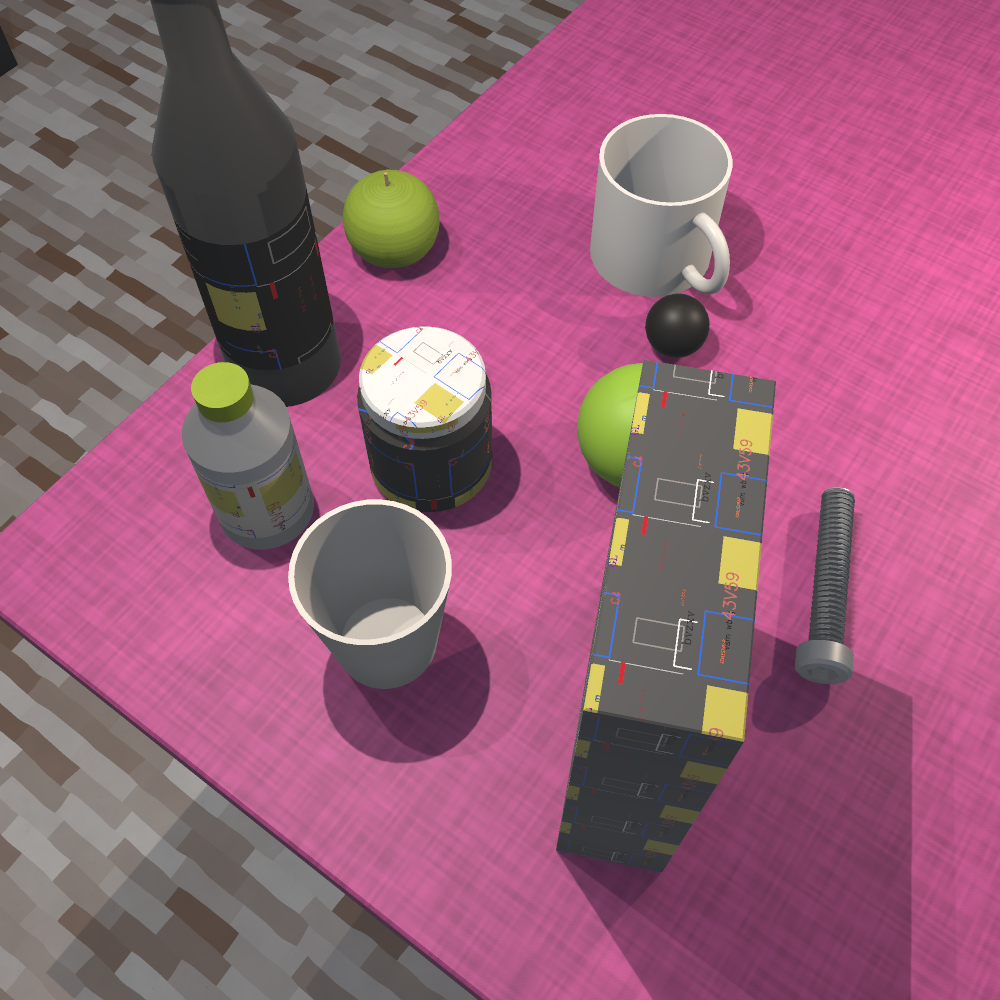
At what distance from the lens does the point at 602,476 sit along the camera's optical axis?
0.64 meters

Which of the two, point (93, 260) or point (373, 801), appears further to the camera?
point (93, 260)

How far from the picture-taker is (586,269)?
30.10 inches

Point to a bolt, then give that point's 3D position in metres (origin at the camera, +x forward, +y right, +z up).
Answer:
[830,594], at (0.605, 0.190, -0.054)

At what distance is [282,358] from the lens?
0.66 m

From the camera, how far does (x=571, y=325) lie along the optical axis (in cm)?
73.8

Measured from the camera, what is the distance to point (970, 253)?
2.534 ft

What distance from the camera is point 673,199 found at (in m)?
0.78

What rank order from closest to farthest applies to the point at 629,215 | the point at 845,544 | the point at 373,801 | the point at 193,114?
1. the point at 193,114
2. the point at 373,801
3. the point at 845,544
4. the point at 629,215

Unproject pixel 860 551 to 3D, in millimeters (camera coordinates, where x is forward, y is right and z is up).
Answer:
(646, 221, -32)

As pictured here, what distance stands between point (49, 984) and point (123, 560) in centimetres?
85.1

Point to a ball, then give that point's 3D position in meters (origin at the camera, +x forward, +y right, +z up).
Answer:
(677,325), at (0.689, 0.116, 0.114)

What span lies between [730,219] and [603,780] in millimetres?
500

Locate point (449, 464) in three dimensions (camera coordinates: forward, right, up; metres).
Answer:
(0.612, -0.029, 0.021)

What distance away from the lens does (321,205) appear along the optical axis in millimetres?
1891

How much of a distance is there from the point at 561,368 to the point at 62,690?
1.01m

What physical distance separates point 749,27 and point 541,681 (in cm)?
62.5

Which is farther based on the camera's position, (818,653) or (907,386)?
(907,386)

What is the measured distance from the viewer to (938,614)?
2.047 feet
